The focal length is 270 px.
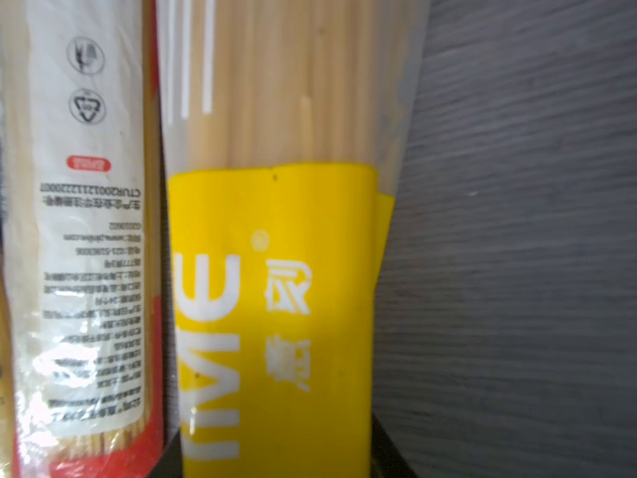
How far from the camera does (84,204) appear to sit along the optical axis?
0.271ft

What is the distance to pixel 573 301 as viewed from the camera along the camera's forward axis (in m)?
0.08

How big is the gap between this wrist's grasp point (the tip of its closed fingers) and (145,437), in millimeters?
64

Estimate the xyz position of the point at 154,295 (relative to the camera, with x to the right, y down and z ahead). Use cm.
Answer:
(-6.8, 2.2, 10.2)

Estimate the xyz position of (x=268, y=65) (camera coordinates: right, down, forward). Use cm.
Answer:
(-1.2, -3.6, 5.9)

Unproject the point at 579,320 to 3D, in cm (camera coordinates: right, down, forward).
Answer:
(6.7, 2.0, 8.1)

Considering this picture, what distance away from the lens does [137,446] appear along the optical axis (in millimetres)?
100

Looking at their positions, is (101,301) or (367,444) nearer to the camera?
(367,444)

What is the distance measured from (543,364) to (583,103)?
6.4cm

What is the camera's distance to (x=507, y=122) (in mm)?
79

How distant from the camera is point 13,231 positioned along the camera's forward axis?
8.1cm

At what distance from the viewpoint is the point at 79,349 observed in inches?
3.33

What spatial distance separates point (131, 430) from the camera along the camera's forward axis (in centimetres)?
9.8

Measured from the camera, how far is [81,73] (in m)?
0.08

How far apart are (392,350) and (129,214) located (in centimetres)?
10.4

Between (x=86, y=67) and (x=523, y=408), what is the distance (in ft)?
0.55

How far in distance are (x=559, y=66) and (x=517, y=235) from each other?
0.129 feet

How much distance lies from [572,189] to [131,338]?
0.14 meters

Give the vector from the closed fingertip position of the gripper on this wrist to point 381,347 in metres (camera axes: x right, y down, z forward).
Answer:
(0.035, -0.017, 0.001)

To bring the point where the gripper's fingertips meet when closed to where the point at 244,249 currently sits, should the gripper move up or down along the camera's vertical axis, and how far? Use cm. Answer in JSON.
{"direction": "up", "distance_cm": 4.9}

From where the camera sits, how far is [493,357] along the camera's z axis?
87 mm

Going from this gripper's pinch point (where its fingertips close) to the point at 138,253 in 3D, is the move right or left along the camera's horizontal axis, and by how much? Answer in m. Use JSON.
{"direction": "left", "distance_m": 0.054}

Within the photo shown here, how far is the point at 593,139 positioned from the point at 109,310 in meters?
0.15

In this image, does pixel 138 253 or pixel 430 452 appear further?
pixel 138 253

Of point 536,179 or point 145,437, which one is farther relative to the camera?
point 145,437
